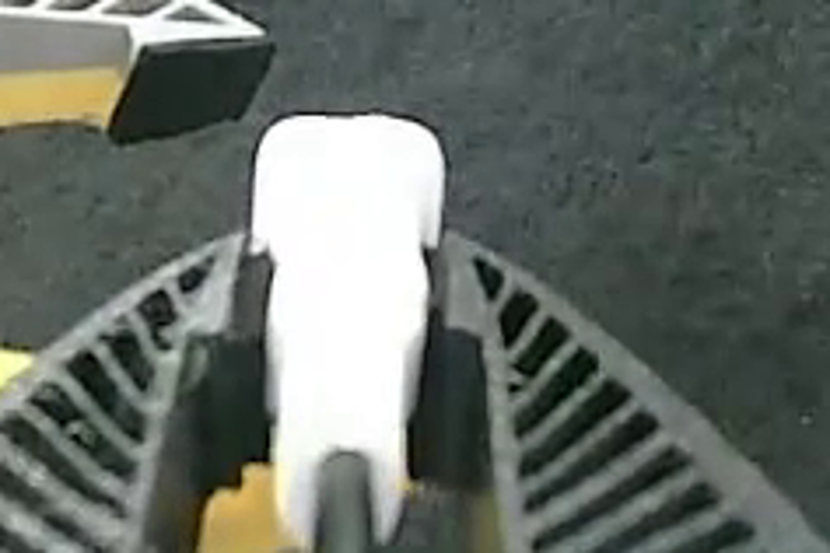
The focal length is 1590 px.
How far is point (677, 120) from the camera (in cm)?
21.7
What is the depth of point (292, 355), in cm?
11.7
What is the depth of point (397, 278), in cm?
12.2
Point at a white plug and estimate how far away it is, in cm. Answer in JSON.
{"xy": [351, 176], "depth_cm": 12.9}
